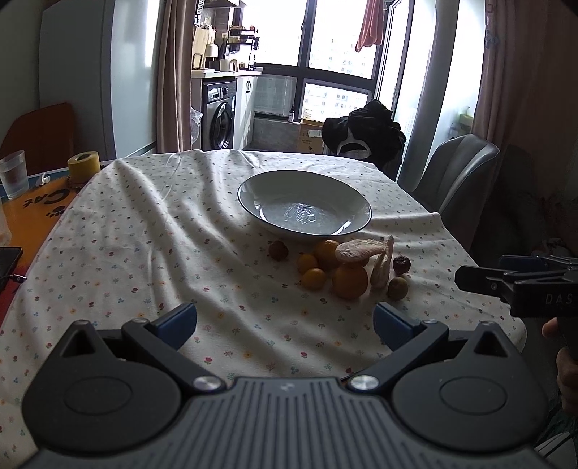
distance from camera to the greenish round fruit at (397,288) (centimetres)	29.5
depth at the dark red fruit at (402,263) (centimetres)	33.3
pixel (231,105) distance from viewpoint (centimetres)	200.7
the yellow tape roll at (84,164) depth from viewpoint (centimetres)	44.2
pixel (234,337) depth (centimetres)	23.8
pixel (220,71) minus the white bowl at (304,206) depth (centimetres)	128.3
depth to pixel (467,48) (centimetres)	86.8
